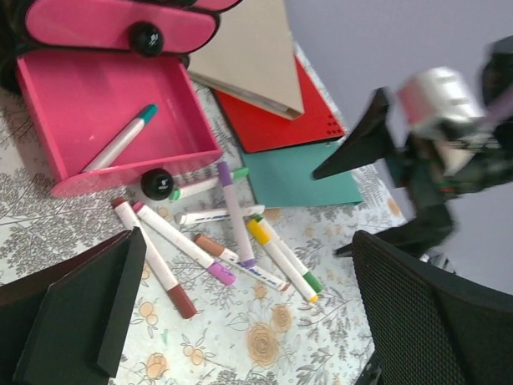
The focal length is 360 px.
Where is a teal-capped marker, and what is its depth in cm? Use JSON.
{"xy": [286, 250], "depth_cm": 42.9}
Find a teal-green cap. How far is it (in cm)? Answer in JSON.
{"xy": [312, 280], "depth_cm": 43.6}
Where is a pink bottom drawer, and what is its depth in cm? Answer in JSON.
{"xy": [88, 88], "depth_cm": 34.2}
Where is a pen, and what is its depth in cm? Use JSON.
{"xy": [247, 261], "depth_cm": 36.7}
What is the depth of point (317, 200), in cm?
53.4
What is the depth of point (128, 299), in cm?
13.0
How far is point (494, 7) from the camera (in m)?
0.627
